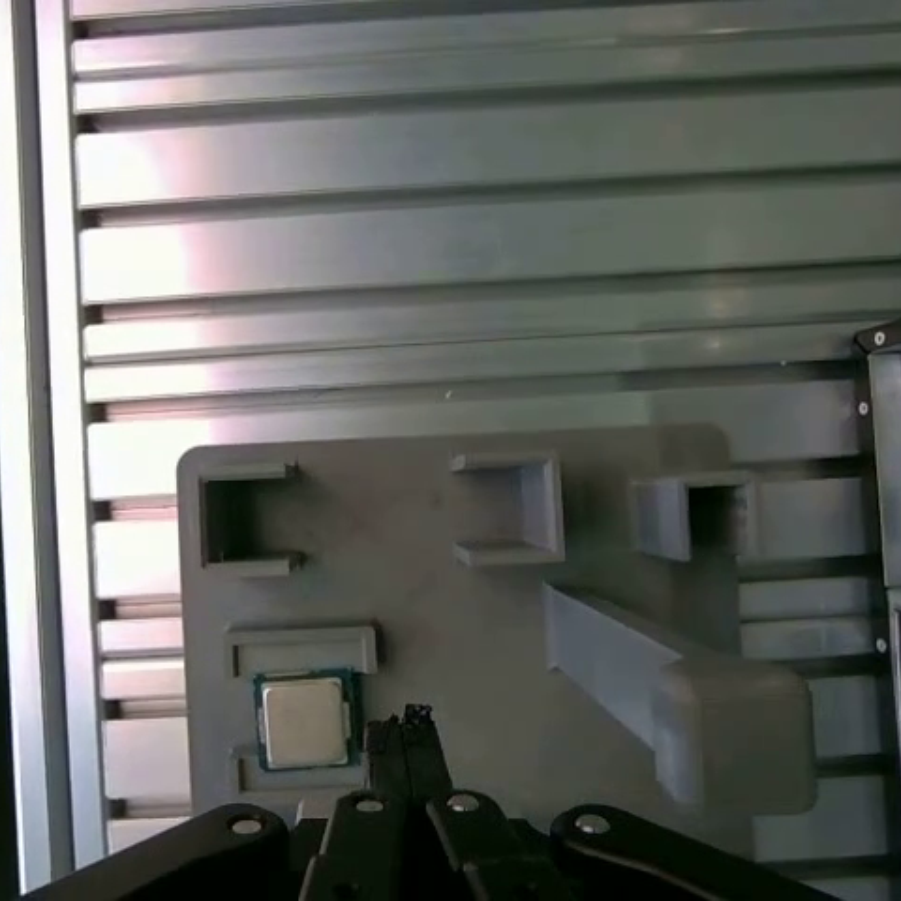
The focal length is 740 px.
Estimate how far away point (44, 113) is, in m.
0.306
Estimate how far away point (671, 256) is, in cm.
30.1
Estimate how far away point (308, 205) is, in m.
0.303
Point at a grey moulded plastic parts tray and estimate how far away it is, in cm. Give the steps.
Pixel: (389, 562)
Endpoints: (188, 660), (736, 637)
Span in pixels = sqrt((736 - 188)**2 + (660 - 637)**2) = 548 px
Actual span ~ 21.6 cm
Depth = focal length * actual span / span in pixels = 740 * 21.6 / 548 = 29.2 cm
